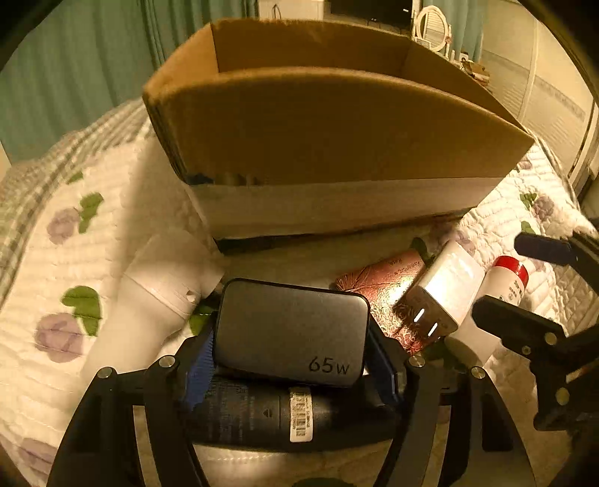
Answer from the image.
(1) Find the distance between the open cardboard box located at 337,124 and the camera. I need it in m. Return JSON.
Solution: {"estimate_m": 0.061}
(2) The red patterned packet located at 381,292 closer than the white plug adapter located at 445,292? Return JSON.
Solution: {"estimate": false}
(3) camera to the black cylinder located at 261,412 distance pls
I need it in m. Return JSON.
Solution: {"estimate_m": 0.086}
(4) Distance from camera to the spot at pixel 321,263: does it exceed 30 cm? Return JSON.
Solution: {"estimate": false}
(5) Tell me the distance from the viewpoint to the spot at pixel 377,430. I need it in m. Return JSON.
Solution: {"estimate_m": 0.085}
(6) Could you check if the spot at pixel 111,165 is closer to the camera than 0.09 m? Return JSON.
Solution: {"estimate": false}
